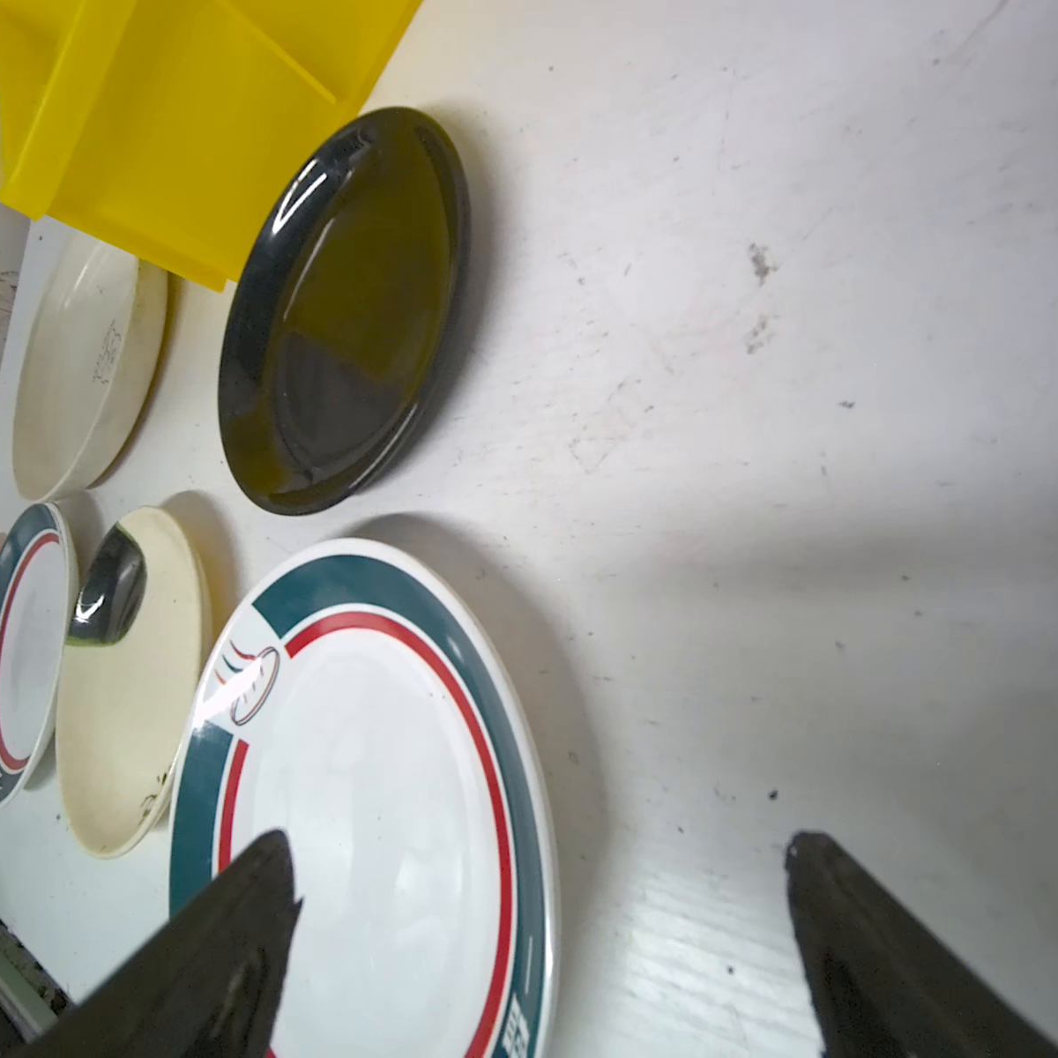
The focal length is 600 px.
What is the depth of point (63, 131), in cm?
21.5
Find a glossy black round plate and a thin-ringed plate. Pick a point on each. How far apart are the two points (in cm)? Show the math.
Glossy black round plate: pixel (345, 302), depth ≈ 24.6 cm
Thin-ringed plate: pixel (16, 644), depth ≈ 41.8 cm
Offset across the image ≈ 33.2 cm
Depth offset = 41.8 - 24.6 = 17.2 cm
Total distance = √(offset across the image² + depth offset²) = √(33.2² + 17.2²) = 37.4 cm
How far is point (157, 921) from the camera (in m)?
0.073
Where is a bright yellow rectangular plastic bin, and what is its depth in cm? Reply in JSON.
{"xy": [168, 108], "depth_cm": 23.0}
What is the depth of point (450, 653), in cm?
17.3
